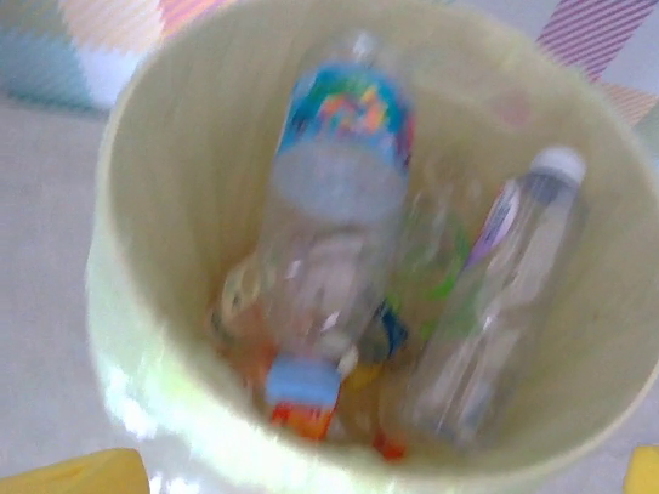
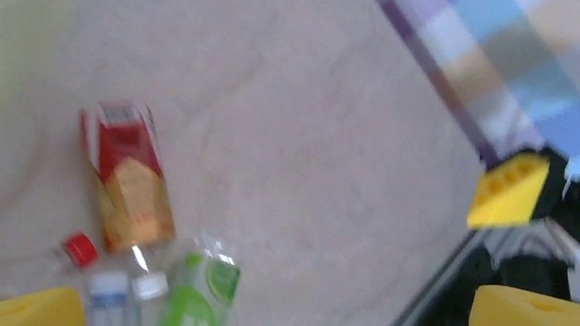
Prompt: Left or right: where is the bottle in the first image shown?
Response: right

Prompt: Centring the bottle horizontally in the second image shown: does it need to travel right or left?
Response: right

